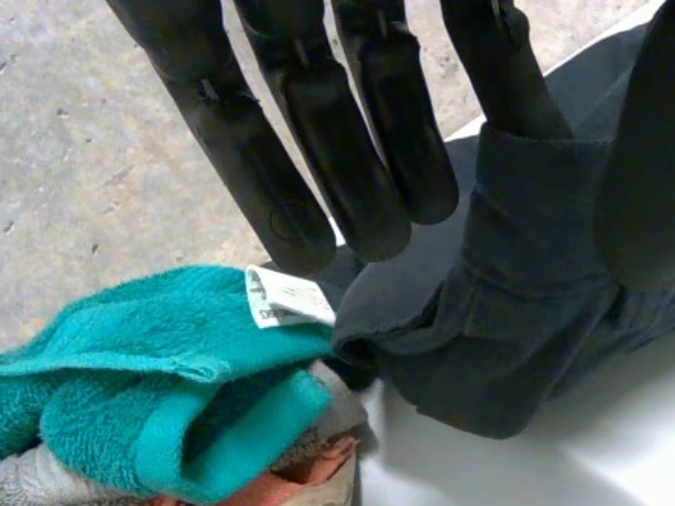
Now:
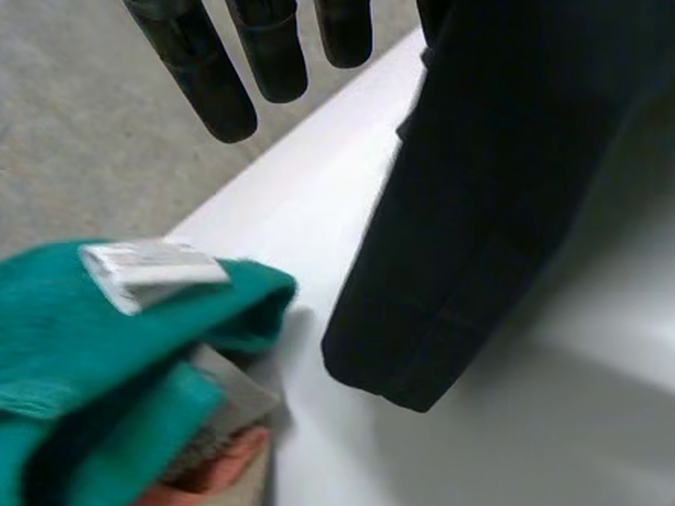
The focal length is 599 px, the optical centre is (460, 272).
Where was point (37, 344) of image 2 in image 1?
[194, 337]
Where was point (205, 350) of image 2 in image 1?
[319, 364]
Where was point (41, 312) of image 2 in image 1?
[196, 313]
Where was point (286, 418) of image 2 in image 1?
[370, 434]
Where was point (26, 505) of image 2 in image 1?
[182, 461]
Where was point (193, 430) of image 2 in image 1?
[304, 427]
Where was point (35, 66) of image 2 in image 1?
[159, 120]
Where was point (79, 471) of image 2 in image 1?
[216, 446]
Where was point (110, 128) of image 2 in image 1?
[210, 177]
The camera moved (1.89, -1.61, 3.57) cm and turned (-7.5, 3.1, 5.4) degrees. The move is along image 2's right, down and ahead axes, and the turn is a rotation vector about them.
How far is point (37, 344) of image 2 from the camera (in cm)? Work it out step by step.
Match in image 1: (194, 337)
Lens distortion: small
Without the rotation = (194, 337) rotated by (7.5, -3.1, -5.4) degrees = (160, 286)
Shift in x = 160 - 37 = 123 px
Pixels from centre = 160 - 460 = -300 px
Depth = (focal length * move right - pixels from centre * move ahead) / shift = (599 * 1.89 - (-300) * 3.57) / 123 = (1132.11 - (-1071)) / 123 = 2203.11 / 123 = 17.9 cm
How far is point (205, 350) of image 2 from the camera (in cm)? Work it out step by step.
Match in image 1: (319, 364)
Lens distortion: small
Without the rotation = (319, 364) rotated by (7.5, -3.1, -5.4) degrees = (292, 300)
Shift in x = 292 - 205 = 87 px
Pixels from centre = 292 - 460 = -168 px
Depth = (focal length * move right - pixels from centre * move ahead) / shift = (599 * 1.89 - (-168) * 3.57) / 87 = (1132.11 - (-599.76)) / 87 = 1731.87 / 87 = 19.9 cm
